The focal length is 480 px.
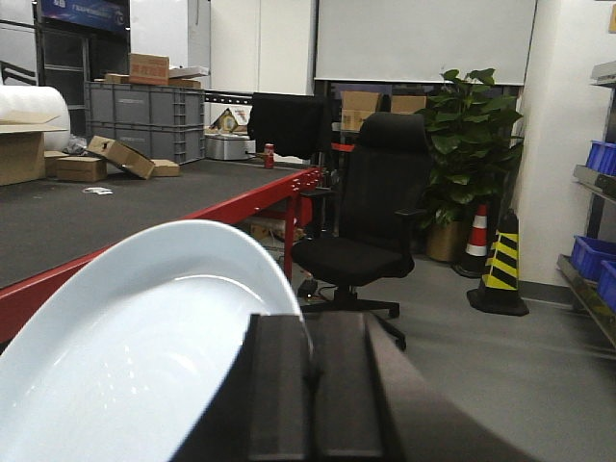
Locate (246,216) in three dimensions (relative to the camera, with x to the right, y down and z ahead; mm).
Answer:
(-256, 8, 2031)

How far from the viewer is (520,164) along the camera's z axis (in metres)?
3.368

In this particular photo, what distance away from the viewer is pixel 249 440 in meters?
0.075

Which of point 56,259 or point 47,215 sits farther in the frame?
point 47,215

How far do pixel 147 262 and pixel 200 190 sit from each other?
1.875 metres

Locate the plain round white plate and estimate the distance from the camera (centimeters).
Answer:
(136, 347), 22.0 centimeters

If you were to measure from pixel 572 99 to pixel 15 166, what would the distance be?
2788mm

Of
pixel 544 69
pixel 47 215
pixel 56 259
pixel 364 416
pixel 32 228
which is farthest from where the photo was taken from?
pixel 544 69

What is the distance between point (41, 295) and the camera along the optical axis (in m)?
1.045

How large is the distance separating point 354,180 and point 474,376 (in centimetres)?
110.2

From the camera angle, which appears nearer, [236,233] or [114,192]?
[236,233]

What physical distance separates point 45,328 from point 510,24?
3817 millimetres

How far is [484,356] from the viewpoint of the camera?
2.318 meters

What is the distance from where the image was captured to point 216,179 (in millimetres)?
2355

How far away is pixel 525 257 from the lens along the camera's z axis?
117.70 inches

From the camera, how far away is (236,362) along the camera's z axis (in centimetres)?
9.5

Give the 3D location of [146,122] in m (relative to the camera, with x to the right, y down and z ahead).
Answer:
(-0.867, -0.491, 2.627)

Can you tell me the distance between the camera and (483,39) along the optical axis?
351.1cm
